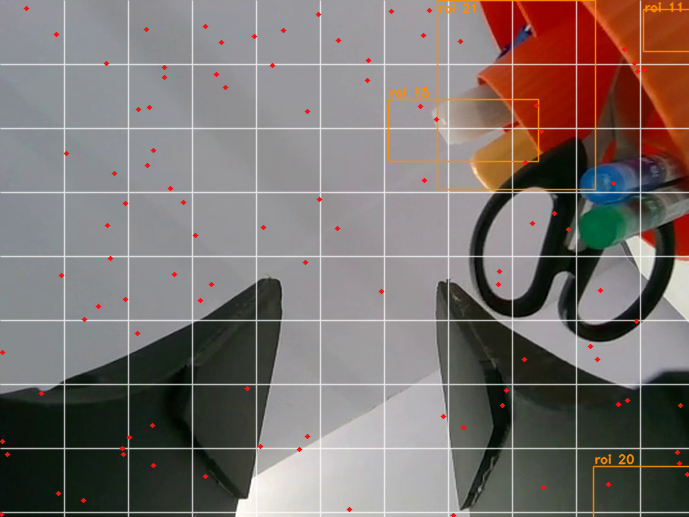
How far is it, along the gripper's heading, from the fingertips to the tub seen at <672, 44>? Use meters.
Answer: approximately 0.03 metres
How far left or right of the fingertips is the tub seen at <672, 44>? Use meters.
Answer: 0.08 metres right
